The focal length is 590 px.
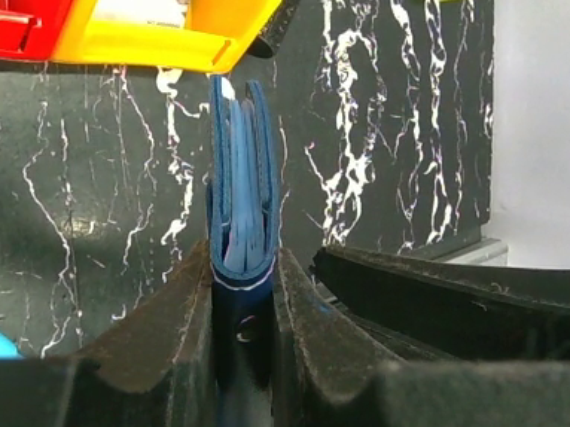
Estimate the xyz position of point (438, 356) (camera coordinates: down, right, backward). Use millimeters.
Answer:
(38, 41, -160)

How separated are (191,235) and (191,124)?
7.9 cm

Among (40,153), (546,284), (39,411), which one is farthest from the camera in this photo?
(40,153)

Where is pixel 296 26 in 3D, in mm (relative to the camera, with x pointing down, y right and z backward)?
(-148, 9, -456)

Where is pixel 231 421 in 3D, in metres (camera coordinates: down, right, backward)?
(0.045, -0.012, -0.128)

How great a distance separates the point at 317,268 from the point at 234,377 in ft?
0.220

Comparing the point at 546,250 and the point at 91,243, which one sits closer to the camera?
the point at 91,243

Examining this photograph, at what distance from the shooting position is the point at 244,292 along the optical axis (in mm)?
107

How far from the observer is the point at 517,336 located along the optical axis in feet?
0.467

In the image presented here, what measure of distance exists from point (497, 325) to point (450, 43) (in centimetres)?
51.9

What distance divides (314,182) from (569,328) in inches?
14.47

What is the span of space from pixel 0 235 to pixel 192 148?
0.140 metres

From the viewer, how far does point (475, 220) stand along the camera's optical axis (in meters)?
0.691

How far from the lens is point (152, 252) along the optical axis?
1.286 ft

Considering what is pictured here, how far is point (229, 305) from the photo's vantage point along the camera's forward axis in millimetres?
109

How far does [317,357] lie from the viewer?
79mm

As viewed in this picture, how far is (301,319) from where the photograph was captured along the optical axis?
95 millimetres

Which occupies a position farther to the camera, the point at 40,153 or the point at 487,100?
the point at 487,100

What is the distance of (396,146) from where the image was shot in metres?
0.566

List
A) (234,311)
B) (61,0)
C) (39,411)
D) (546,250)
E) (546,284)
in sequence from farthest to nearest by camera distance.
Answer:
(546,250), (61,0), (546,284), (234,311), (39,411)

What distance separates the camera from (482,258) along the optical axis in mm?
705

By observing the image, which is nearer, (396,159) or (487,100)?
(396,159)

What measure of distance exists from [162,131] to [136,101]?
0.092 ft
